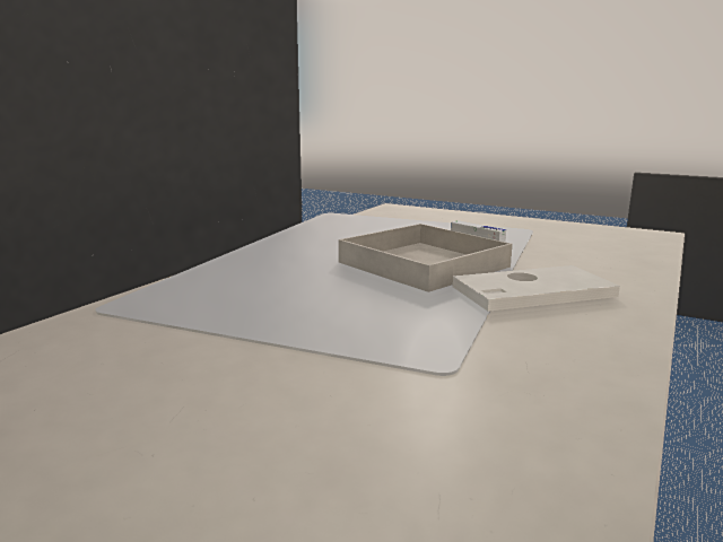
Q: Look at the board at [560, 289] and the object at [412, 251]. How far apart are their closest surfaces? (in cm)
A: 0.6
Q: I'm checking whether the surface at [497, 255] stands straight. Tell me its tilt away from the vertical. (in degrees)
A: 0
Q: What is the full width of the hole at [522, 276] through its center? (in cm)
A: 3.7
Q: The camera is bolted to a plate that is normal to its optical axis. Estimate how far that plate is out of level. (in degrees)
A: 73
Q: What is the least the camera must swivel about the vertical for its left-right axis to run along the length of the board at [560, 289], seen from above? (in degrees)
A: 17
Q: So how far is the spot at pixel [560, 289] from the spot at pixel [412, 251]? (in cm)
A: 26.5
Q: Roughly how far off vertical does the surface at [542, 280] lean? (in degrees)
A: 89
